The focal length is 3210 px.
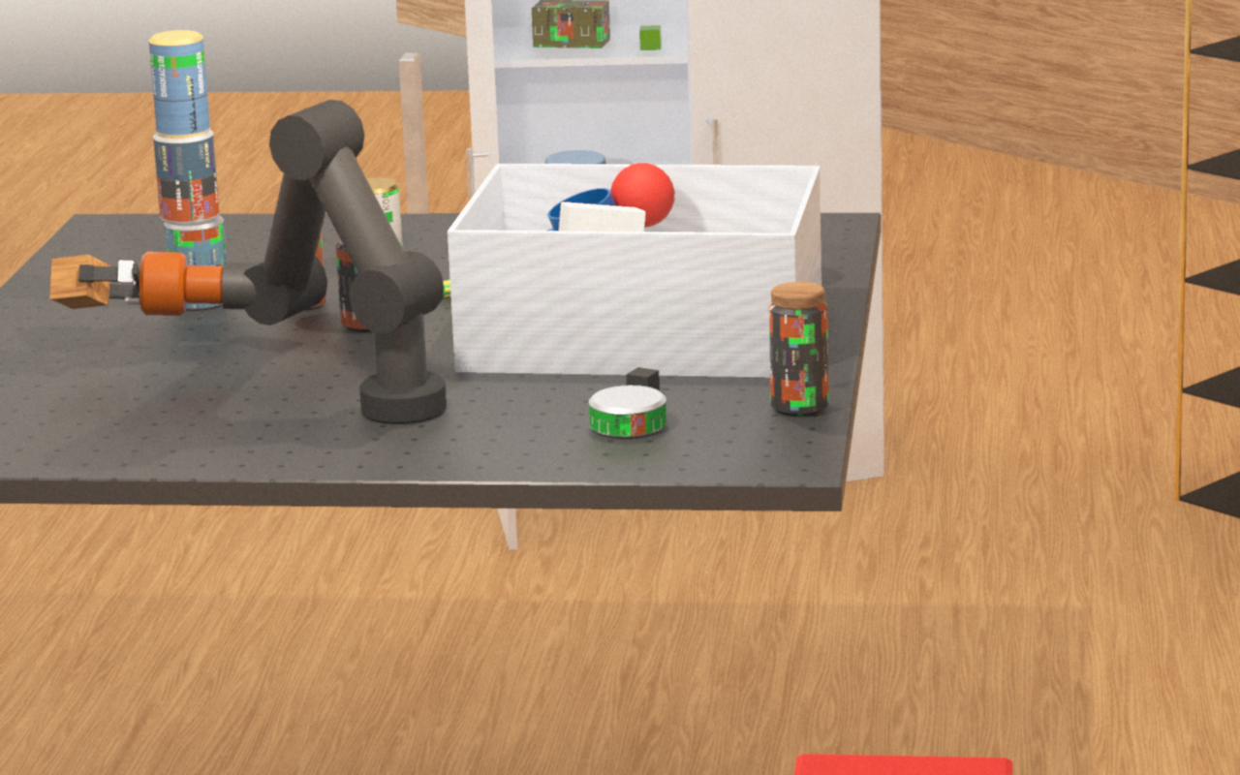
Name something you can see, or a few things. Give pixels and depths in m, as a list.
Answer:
- block (72, 286): 3.777 m

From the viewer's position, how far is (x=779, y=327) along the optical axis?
3520 mm

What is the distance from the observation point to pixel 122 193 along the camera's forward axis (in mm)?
7677

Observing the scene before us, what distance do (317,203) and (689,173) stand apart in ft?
1.722

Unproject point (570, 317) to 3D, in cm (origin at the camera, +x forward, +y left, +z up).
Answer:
(369.7, 5.7, 8.1)

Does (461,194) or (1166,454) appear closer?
(1166,454)

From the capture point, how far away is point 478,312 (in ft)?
12.178

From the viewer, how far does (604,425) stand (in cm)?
350.1

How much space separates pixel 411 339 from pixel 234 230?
33.53 inches

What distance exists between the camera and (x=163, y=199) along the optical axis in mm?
3971

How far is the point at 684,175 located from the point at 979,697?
120.7 centimetres

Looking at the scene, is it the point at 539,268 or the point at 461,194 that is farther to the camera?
the point at 461,194

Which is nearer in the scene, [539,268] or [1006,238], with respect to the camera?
[539,268]

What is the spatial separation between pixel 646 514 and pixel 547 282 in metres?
1.888

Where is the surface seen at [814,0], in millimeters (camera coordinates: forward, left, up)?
(5359, -324, 646)

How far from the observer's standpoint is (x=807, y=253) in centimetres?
377.3

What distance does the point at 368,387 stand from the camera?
11.778 feet

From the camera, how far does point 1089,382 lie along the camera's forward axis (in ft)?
20.089
